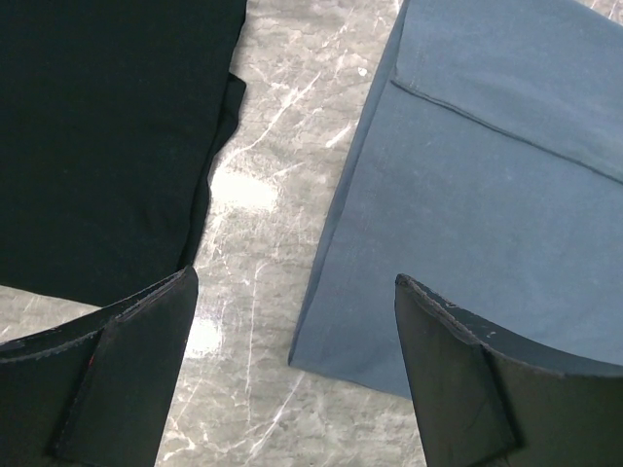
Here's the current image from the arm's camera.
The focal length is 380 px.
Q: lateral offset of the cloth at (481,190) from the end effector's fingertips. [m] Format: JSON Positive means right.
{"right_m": 0.14}
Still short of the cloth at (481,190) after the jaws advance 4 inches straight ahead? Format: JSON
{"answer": true}
